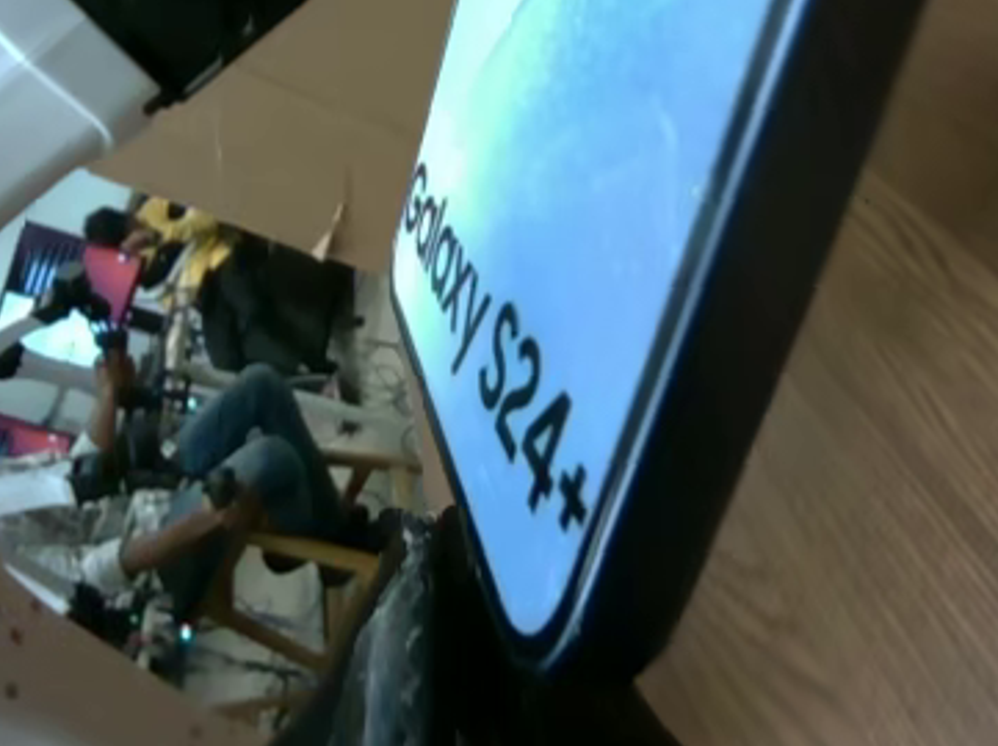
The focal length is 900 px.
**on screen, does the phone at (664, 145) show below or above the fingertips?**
Above

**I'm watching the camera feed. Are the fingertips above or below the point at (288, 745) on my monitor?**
Above

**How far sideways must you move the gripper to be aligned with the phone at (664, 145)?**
Right: 1.0 centimeters

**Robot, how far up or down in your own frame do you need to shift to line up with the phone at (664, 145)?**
Up: 5.5 centimeters

